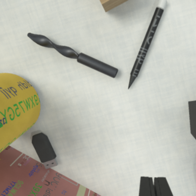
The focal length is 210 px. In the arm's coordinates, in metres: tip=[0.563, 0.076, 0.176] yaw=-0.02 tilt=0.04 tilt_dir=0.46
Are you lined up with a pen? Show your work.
Pen: at (147, 41)
Where the gripper would land: (137, 115)
Error right in the image: about 0.006 m
Error up in the image: about 0.079 m
Image right, in the arm's axes = (cos(yaw), sin(yaw)) = (cos(-0.02), sin(-0.02)) = (1.000, -0.020)
Image up, in the arm's axes = (-sin(yaw), cos(yaw)) = (0.020, 1.000)
Move = error right * image right + error up * image up = 0.006 * (1.000, -0.020) + 0.079 * (0.020, 1.000) = (0.008, 0.079) m
Target = tip + move = (0.563, 0.076) + (0.008, 0.079) = (0.571, 0.155) m
Distance to move = sqrt(0.008^2 + 0.079^2) = 0.079 m
Lined up (within 0.02 m)? 0.079 >= 0.02, so no
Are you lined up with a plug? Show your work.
Plug: at (44, 150)
Where the gripper would land: (137, 115)
Error right in the image: about -0.101 m
Error up in the image: about -0.039 m
Image right, in the arm's axes = (cos(yaw), sin(yaw)) = (cos(-0.02), sin(-0.02)) = (1.000, -0.020)
Image up, in the arm's axes = (-sin(yaw), cos(yaw)) = (0.020, 1.000)
Move = error right * image right + error up * image up = -0.101 * (1.000, -0.020) + (-0.039) * (0.020, 1.000) = (-0.102, -0.037) m
Target = tip + move = (0.563, 0.076) + (-0.102, -0.037) = (0.461, 0.039) m
Distance to move = sqrt((-0.102)^2 + (-0.037)^2) = 0.109 m
Lined up (within 0.02 m)? 0.109 >= 0.02, so no
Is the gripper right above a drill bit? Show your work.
Drill bit: at (74, 55)
Where the gripper would land: (137, 115)
Error right in the image: about -0.064 m
Error up in the image: about 0.064 m
Image right, in the arm's axes = (cos(yaw), sin(yaw)) = (cos(-0.02), sin(-0.02)) = (1.000, -0.020)
Image up, in the arm's axes = (-sin(yaw), cos(yaw)) = (0.020, 1.000)
Move = error right * image right + error up * image up = -0.064 * (1.000, -0.020) + 0.064 * (0.020, 1.000) = (-0.063, 0.065) m
Target = tip + move = (0.563, 0.076) + (-0.063, 0.065) = (0.500, 0.141) m
Distance to move = sqrt((-0.063)^2 + 0.065^2) = 0.091 m
Lined up (within 0.02 m)? 0.091 >= 0.02, so no
